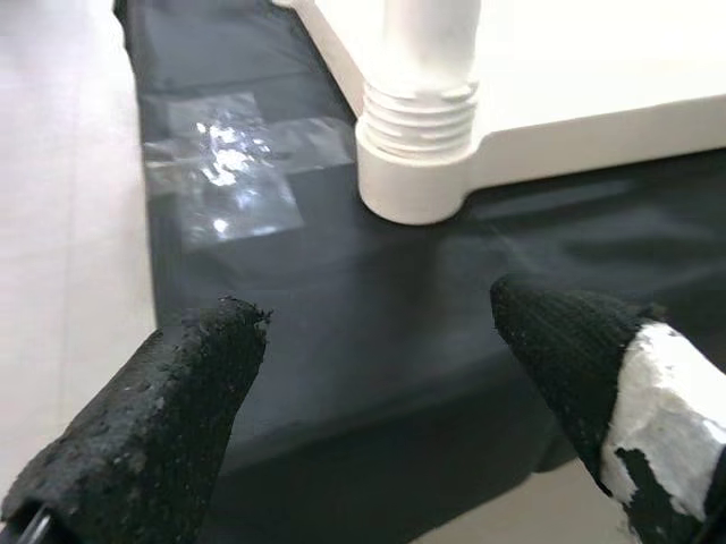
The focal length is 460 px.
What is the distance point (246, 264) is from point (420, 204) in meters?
0.079

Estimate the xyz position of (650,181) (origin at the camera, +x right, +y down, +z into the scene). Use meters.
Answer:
(0.142, -0.046, 0.231)

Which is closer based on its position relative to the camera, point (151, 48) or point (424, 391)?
point (424, 391)

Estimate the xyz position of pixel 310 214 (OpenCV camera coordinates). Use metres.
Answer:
(-0.027, -0.027, 0.213)

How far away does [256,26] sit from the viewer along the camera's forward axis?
37.7 cm

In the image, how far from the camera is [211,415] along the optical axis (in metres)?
0.075

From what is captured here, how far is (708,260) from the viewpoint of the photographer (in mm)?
193

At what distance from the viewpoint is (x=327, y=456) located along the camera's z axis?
0.147 m

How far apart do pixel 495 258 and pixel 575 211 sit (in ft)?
0.175

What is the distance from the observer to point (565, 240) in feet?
0.656

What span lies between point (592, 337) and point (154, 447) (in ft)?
0.212

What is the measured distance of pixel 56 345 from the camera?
997mm

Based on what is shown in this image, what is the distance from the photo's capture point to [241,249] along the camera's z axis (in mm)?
197

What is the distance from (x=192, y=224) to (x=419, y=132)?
10.9cm

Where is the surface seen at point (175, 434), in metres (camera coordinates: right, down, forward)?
(-0.027, 0.022, 0.064)

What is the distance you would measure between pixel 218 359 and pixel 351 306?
98mm

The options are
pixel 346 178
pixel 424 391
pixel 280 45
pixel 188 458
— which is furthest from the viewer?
pixel 280 45

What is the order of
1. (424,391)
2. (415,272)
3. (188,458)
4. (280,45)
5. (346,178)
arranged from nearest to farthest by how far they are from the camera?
(188,458)
(424,391)
(415,272)
(346,178)
(280,45)

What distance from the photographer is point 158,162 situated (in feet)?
0.806

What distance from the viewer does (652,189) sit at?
0.226 meters

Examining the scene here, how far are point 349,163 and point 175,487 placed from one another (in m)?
0.198

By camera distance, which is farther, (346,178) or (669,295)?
(346,178)

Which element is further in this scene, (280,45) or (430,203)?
(280,45)
